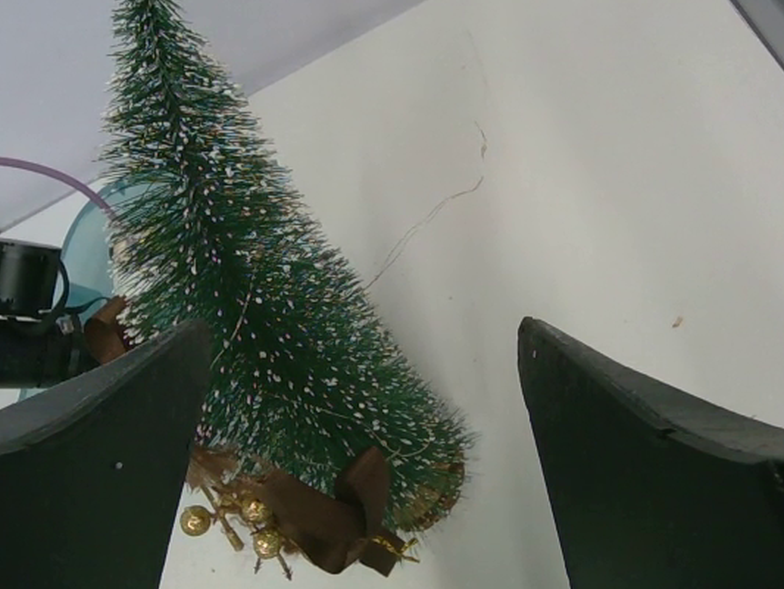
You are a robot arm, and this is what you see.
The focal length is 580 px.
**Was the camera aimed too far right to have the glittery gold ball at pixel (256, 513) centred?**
Yes.

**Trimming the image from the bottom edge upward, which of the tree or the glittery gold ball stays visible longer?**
The tree.

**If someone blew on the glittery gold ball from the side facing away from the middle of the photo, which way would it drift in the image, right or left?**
Right.

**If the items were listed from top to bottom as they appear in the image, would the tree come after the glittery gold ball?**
No.

